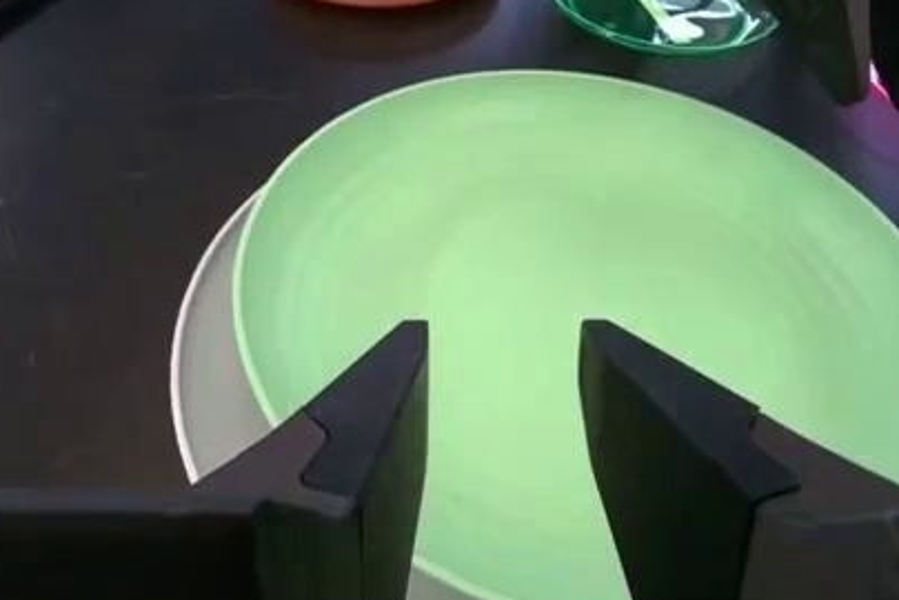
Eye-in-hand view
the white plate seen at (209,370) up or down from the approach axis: Down.
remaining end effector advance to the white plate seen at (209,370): 12.8 centimeters.
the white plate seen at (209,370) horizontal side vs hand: Left.
